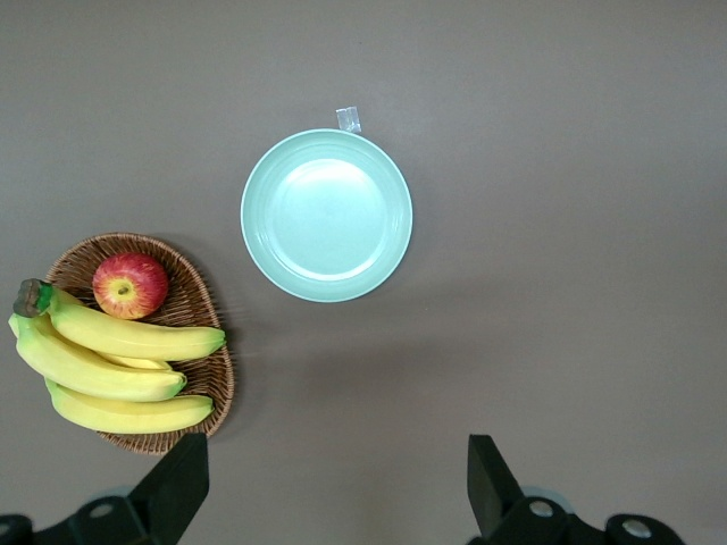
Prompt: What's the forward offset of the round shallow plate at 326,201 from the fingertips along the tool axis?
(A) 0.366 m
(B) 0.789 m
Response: A

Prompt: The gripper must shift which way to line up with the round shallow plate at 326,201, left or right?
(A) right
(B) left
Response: B

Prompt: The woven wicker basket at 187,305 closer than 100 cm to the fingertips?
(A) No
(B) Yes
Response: B

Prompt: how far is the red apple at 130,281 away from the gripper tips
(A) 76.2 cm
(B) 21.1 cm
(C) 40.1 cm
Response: C

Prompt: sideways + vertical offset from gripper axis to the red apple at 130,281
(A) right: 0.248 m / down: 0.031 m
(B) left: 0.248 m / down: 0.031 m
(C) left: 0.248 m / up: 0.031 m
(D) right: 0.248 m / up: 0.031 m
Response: C

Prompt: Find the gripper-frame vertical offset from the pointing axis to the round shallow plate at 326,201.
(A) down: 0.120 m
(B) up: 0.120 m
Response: B

